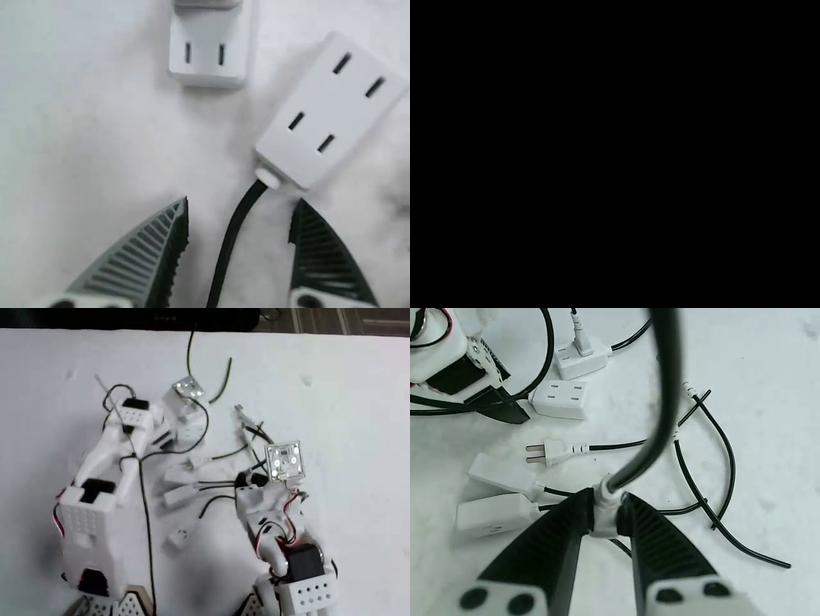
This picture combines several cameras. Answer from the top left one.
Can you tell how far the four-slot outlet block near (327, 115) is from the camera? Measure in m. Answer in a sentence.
Measured from the camera, the four-slot outlet block near (327, 115) is 0.09 m away.
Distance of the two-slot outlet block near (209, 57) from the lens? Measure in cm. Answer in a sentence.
From where the picture was taken, the two-slot outlet block near (209, 57) is about 10 cm away.
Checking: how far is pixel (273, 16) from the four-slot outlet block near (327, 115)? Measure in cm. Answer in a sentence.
Going straight from pixel (273, 16) to the four-slot outlet block near (327, 115) covers 5 cm.
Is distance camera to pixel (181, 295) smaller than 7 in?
yes
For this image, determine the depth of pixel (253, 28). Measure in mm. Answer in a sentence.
Along the camera's viewing axis, pixel (253, 28) is 102 mm out.
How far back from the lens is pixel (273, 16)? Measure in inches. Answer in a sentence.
Relative to the camera, pixel (273, 16) sits at a depth of 4 in.
